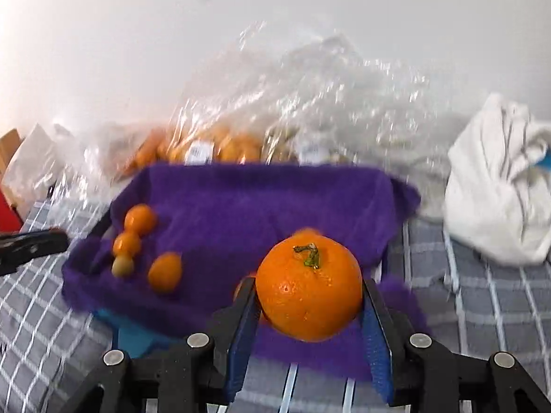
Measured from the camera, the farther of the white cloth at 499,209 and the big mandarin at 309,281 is the white cloth.
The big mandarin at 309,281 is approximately 40 mm in width.
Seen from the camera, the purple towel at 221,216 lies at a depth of 325 mm.
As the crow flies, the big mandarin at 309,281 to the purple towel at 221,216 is 250 mm.
